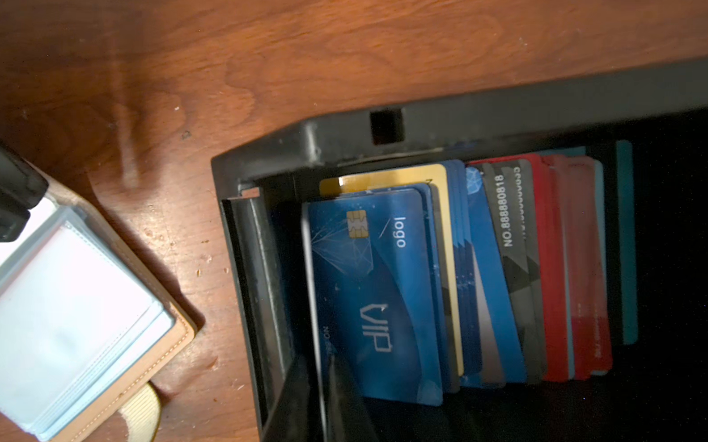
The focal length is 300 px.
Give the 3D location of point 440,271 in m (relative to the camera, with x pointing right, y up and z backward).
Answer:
(0.034, -0.019, -0.129)

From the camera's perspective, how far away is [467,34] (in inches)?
5.33

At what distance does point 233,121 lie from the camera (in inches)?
5.20

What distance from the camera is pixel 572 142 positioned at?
0.437 ft

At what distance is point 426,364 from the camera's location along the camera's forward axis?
0.434ft

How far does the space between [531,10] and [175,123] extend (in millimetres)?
166

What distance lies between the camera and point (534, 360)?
138mm

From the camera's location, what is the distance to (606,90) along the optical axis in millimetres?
65

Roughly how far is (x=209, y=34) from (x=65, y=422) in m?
0.198

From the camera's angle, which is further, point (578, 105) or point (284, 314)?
point (284, 314)

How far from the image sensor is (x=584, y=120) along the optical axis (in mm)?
66

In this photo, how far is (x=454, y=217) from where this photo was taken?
0.126 metres

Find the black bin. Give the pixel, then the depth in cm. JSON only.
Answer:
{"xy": [417, 125], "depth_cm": 6.3}

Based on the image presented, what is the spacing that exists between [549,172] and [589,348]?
7.2 cm

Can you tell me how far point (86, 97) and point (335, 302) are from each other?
0.146 m

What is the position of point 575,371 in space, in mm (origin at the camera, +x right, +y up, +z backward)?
(91, -58, -142)

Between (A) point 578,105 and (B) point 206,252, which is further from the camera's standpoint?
(B) point 206,252

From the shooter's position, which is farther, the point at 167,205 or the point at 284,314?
the point at 167,205

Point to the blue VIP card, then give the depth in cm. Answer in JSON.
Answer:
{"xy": [374, 292], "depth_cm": 12.9}
